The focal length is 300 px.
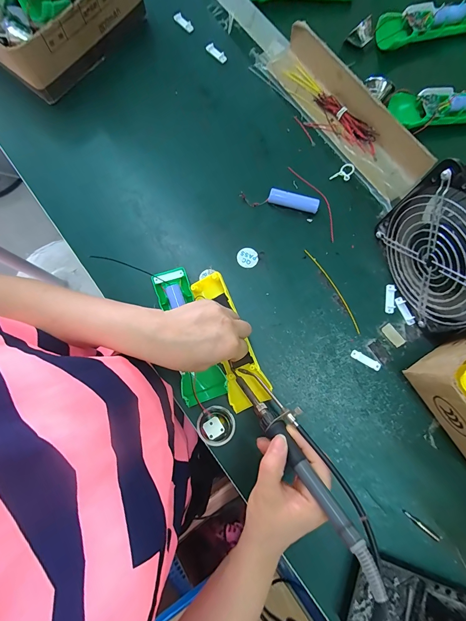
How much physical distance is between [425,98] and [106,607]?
25.12 inches

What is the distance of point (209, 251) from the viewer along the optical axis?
0.400m

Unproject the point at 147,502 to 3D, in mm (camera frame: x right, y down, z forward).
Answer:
(-62, 138, 215)

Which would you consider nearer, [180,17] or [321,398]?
[321,398]

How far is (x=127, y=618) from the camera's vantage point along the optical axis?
0.579 ft

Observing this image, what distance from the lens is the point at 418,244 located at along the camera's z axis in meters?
0.322

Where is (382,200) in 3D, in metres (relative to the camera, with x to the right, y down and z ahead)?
(0.207, -0.153, 0.412)

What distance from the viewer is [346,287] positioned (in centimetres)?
38.8

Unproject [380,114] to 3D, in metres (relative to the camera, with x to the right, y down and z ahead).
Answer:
(0.193, -0.258, 0.393)

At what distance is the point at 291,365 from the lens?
36.9cm

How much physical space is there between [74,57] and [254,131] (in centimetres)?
27.3

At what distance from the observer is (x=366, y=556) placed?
8.34 inches

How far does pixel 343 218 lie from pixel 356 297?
112 millimetres

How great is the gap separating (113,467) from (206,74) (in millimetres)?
531

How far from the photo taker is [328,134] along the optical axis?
1.415 ft

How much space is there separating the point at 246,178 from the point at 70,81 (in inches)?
11.75

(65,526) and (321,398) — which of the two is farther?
(321,398)

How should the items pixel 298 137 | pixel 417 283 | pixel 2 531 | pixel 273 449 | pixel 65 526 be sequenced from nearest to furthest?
pixel 2 531 → pixel 65 526 → pixel 273 449 → pixel 417 283 → pixel 298 137

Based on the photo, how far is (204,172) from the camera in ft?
1.368

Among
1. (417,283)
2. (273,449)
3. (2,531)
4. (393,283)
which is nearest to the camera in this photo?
(2,531)

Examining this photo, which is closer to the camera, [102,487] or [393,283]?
[102,487]

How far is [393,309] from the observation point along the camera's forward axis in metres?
0.381

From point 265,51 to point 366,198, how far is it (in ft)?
0.923
